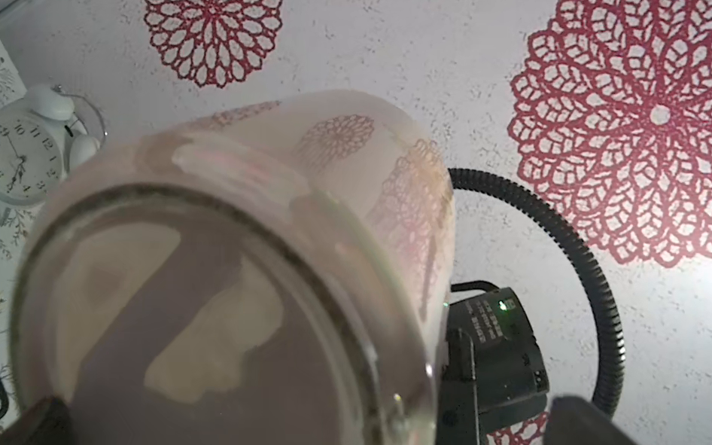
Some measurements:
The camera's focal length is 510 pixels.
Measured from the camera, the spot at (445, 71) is 68.6 cm away.
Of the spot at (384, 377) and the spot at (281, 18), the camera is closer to the spot at (384, 377).
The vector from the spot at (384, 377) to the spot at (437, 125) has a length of 64.8 cm.
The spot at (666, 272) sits 73.7 cm from the camera.
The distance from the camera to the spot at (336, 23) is 67.8 cm.
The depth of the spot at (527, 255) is 74.0 cm.
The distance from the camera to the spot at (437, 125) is 70.4 cm.
